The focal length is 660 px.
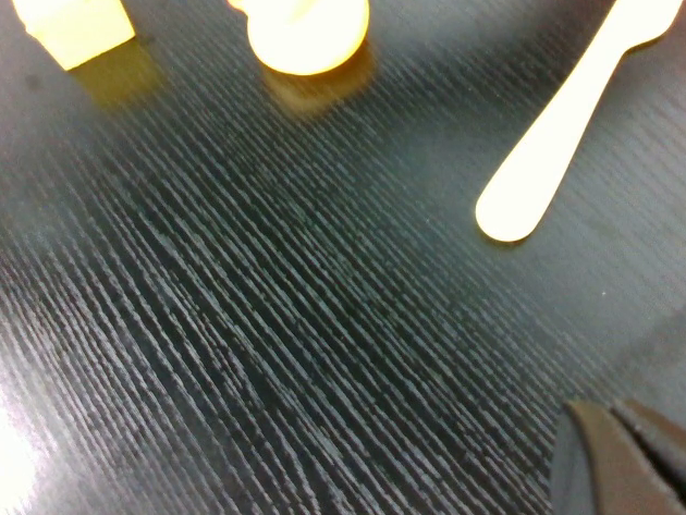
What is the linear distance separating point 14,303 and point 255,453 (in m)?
0.113

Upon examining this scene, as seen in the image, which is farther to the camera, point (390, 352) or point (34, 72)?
point (34, 72)

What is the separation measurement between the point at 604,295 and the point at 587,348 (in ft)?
0.067

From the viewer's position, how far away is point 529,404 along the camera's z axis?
22.5 cm

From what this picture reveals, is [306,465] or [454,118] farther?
[454,118]

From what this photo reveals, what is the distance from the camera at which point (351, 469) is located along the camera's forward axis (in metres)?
0.224

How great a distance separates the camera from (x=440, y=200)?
25.3cm

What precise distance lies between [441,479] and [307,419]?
149mm

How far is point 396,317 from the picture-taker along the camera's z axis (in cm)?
24.0

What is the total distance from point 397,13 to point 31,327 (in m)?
0.194

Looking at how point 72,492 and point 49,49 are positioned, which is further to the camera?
point 49,49

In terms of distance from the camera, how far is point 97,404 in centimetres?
24.1

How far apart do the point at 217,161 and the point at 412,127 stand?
0.079m

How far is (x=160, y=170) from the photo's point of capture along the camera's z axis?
0.270 meters

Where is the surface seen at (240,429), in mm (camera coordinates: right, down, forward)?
(-36, 61, 233)

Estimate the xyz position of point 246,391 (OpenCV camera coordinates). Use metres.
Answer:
(-0.035, 0.048, 0.237)

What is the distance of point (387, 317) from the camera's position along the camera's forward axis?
0.240 m

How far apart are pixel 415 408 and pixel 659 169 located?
0.127 m

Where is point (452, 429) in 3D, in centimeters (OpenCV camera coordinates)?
(1.7, 2.6, 10.1)

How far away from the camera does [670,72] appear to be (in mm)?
259

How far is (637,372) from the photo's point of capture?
22.5 cm
